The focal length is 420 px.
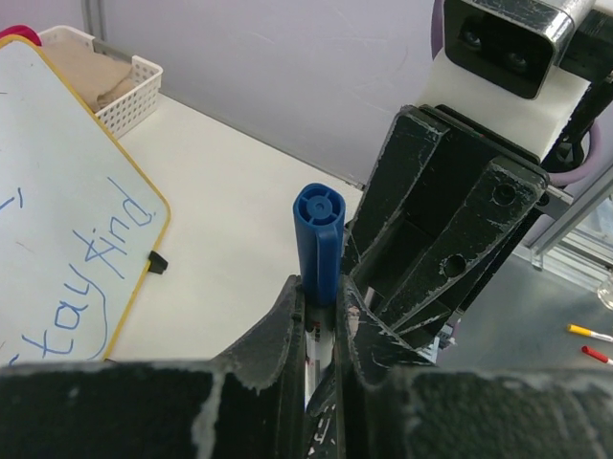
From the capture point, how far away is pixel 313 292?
121 millimetres

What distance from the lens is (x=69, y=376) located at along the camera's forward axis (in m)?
0.034

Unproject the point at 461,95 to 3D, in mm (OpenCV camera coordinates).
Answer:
(65, -56, 169)

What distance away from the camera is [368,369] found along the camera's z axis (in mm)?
69

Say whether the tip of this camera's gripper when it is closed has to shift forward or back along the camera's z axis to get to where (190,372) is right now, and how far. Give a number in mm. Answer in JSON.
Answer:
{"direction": "back", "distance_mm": 115}

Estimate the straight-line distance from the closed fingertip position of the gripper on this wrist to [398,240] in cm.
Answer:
5.3

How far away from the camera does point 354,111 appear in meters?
0.786

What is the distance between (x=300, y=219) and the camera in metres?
0.100

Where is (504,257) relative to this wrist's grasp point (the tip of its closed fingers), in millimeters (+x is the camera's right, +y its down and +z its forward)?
(86, -6, 38)

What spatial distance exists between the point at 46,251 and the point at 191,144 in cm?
38.9

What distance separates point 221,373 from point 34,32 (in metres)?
0.867

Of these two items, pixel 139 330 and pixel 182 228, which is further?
pixel 182 228

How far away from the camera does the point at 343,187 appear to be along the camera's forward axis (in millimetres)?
794

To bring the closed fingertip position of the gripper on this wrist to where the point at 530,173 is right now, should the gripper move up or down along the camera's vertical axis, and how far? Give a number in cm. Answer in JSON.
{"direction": "up", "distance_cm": 4.0}

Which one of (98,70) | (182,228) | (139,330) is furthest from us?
(98,70)

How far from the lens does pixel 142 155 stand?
0.717 m

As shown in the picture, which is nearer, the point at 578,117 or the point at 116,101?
the point at 578,117

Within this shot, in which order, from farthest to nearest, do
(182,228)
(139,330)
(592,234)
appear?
1. (592,234)
2. (182,228)
3. (139,330)

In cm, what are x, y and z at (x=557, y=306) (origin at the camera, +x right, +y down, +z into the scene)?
(46.1, 14.1, 73.1)

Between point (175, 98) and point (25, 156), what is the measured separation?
520 mm

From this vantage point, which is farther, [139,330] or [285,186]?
[285,186]

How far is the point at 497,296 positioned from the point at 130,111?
0.713m

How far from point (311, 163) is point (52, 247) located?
517 millimetres

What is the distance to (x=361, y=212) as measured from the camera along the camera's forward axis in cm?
17.6

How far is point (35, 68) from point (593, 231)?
1075 mm

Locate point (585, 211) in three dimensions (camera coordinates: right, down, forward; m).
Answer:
(0.511, -0.033, 0.727)

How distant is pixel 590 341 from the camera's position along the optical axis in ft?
2.259
